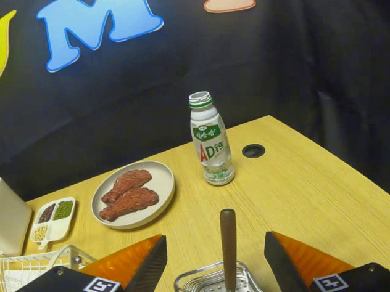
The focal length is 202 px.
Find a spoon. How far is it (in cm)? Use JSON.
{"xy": [229, 273], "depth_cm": 14.4}
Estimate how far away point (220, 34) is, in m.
0.462
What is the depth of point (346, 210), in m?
0.268
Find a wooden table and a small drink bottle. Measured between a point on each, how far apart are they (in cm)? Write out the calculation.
Wooden table: pixel (340, 212), depth ≈ 26.9 cm
Small drink bottle: pixel (211, 139), depth ≈ 31.4 cm
Difference across the image ≈ 24.6 cm
Depth difference = 31.4 − 26.9 = 4.5 cm
Total distance = √(difference across the image² + depth difference²) = √(24.6² + 4.5²) = 25.0 cm
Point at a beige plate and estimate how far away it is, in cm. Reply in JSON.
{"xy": [160, 184], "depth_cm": 40.6}
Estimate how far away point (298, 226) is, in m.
0.273
